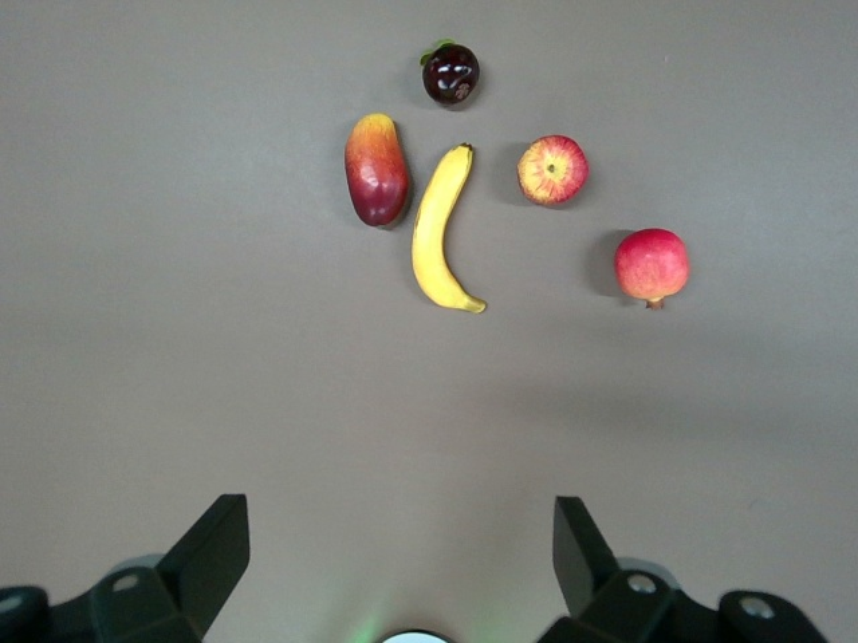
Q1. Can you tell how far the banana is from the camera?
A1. 59.4 centimetres.

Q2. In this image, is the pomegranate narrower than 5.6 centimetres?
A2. No.

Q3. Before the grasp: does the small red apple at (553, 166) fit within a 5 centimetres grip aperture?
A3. No.

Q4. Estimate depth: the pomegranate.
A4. 53.5 centimetres.

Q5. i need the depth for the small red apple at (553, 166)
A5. 53.3 centimetres.

